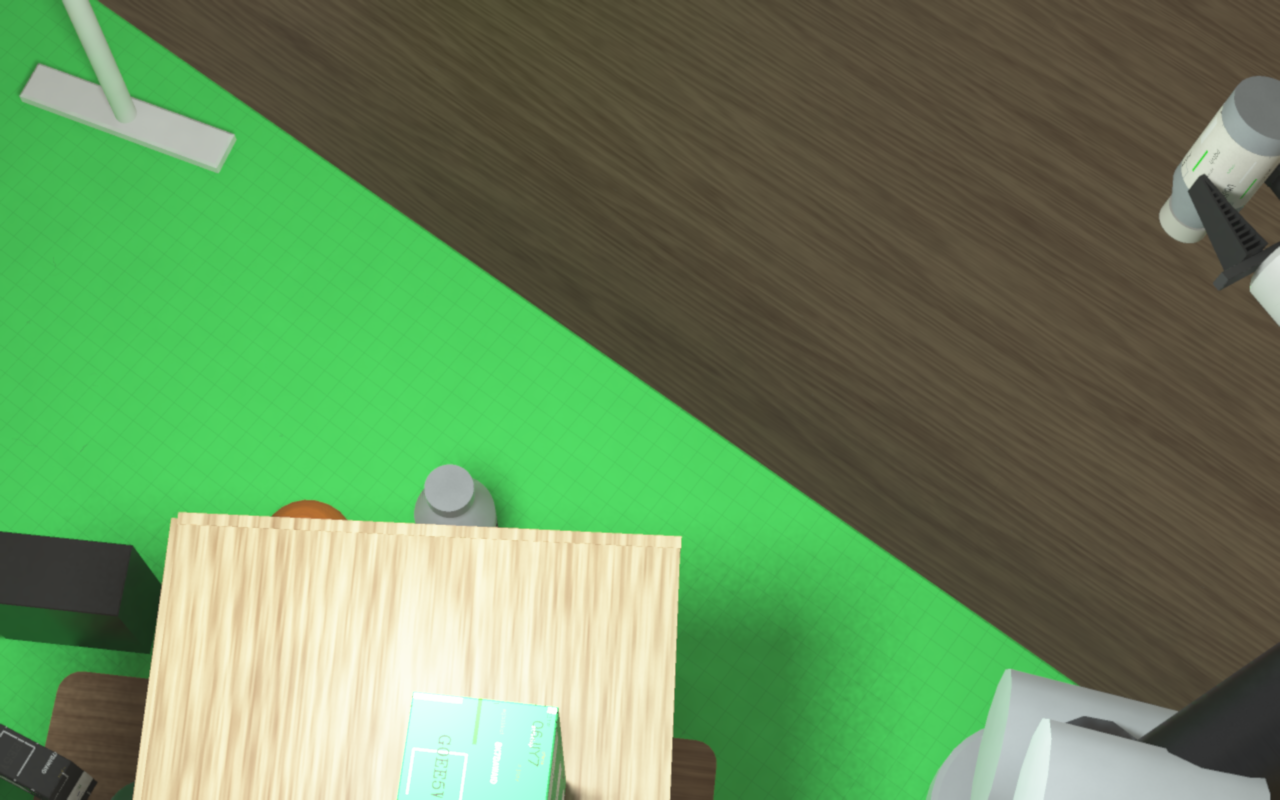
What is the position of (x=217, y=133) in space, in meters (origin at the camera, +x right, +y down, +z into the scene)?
(-0.308, -0.194, 1.480)

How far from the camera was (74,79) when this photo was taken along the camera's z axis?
1.494 m

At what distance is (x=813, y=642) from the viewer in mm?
1360

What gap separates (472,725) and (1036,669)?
0.582 m

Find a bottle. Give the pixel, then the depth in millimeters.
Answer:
(1228, 155), 1122 millimeters

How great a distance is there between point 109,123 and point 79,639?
39.0cm

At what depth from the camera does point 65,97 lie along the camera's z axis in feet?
4.884

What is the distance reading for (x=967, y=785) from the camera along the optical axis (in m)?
1.291

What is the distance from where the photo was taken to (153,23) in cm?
238.8

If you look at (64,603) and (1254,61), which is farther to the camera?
(1254,61)

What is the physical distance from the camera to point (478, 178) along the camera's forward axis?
7.610 ft

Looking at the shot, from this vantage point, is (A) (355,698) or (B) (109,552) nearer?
(A) (355,698)

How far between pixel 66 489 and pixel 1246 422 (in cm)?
134.7

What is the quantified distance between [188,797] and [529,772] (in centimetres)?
24.9

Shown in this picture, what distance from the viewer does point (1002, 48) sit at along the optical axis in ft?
7.847

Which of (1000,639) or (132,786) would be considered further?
(1000,639)

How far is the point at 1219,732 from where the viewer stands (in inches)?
37.98

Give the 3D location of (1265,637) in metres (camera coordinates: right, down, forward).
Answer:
(0.658, 0.250, 2.136)
